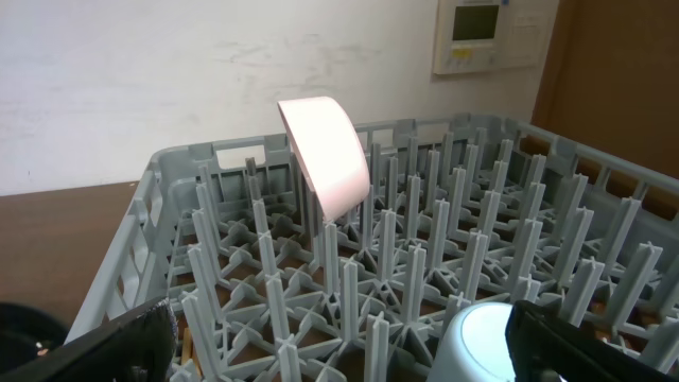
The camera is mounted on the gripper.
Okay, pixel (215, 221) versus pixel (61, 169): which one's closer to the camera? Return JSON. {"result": "pixel (215, 221)"}
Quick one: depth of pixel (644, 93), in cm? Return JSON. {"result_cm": 53.1}
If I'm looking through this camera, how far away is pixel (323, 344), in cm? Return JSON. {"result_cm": 27.2}
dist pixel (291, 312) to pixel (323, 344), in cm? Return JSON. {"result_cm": 4.4}
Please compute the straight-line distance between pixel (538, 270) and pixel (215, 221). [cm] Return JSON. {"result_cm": 36.4}
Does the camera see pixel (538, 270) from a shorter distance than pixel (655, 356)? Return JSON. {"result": false}
